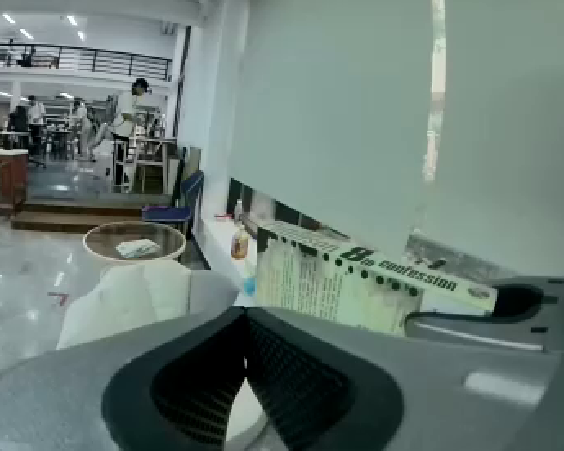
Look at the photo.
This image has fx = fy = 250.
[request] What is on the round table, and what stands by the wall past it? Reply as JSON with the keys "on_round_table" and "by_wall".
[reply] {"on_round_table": "some papers or a booklet", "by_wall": "a blue chair"}
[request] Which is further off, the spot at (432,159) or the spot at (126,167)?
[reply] The spot at (126,167).
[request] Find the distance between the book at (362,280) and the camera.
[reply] About 0.21 m.
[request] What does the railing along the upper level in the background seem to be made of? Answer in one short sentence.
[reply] It seems to be made of dark metal.
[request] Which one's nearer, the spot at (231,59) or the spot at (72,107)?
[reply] The spot at (231,59).
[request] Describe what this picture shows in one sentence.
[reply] A gripper-mounted camera looks out over a large indoor room, with a printed book or box labelled "confession" close by on a ledge under a pale blind, and a round table, chairs and several people farther back.
